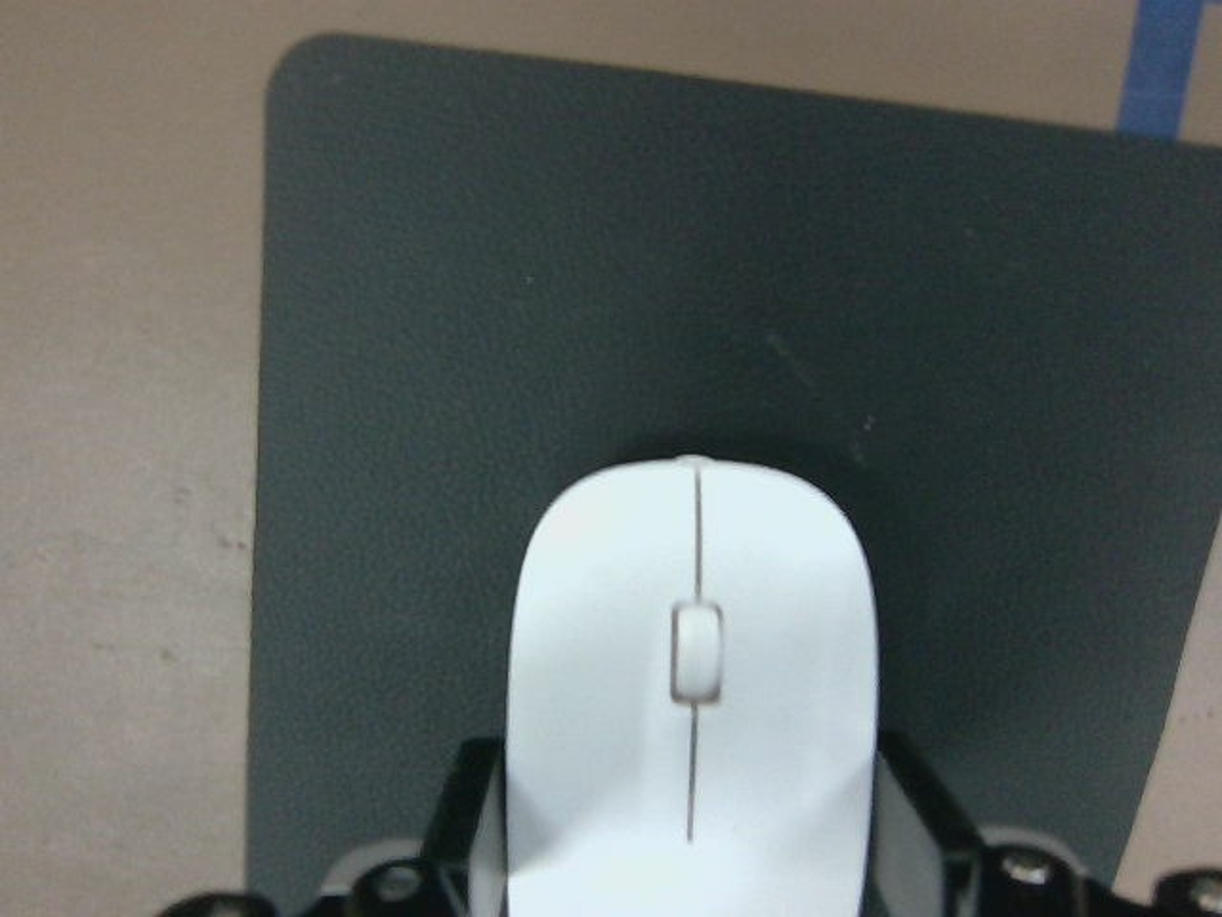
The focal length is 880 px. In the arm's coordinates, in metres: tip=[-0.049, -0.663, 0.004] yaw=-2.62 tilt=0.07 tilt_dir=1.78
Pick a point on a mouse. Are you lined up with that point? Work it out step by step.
Mouse: pixel (694, 698)
Where the gripper would land: (682, 784)
Error right in the image ≈ 0.001 m
Error up in the image ≈ 0.026 m
Image right, in the arm's axes = (cos(yaw), sin(yaw)) = (cos(-2.62), sin(-2.62)) = (-0.867, -0.498)
Image up, in the arm's axes = (-sin(yaw), cos(yaw)) = (0.498, -0.867)
Move = error right × image right + error up × image up = 0.001 × (-0.867, -0.498) + 0.026 × (0.498, -0.867) = (0.012, -0.023) m
Target = tip + move = (-0.049, -0.663) + (0.012, -0.023) = (-0.037, -0.686) m
Distance to move = √(0.012² + (-0.023)²) = 0.026 m
Lined up (within 0.02 m)? 0.026 ≥ 0.02, so no
